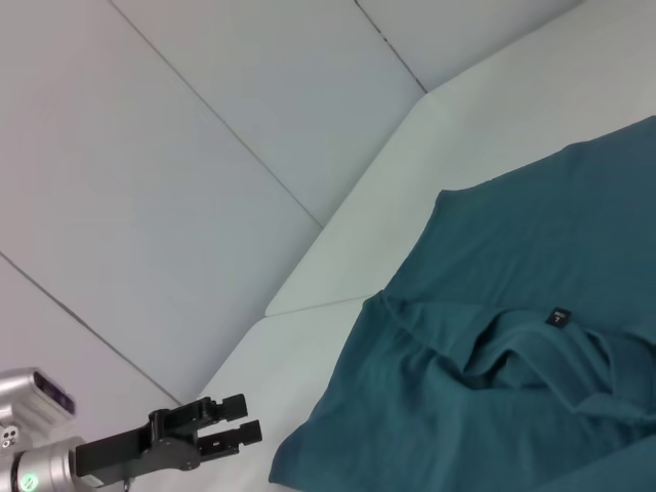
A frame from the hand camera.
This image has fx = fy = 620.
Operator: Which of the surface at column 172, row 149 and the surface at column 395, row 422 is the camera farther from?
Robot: the surface at column 172, row 149
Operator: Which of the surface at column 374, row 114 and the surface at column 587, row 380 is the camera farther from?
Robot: the surface at column 374, row 114
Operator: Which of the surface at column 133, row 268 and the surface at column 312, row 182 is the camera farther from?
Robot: the surface at column 312, row 182
